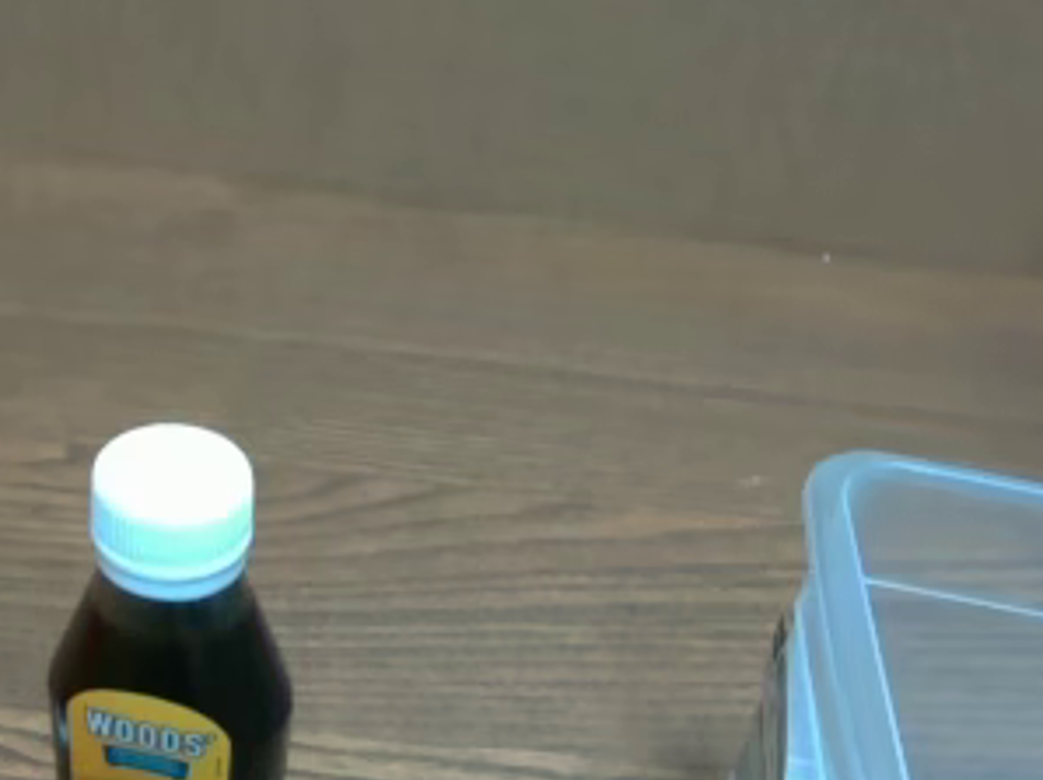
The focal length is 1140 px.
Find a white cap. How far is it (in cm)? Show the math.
Pixel: (169, 519)
Edge pixels: (173, 424), (173, 599)
Apparent span = 599 - 424 = 175 px
Physical span ≈ 3.3 cm
Depth = focal length * physical span / apparent span = 1140 * 3.3 / 175 = 21.5 cm
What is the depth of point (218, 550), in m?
0.208
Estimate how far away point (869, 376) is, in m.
0.503
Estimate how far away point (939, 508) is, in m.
0.245
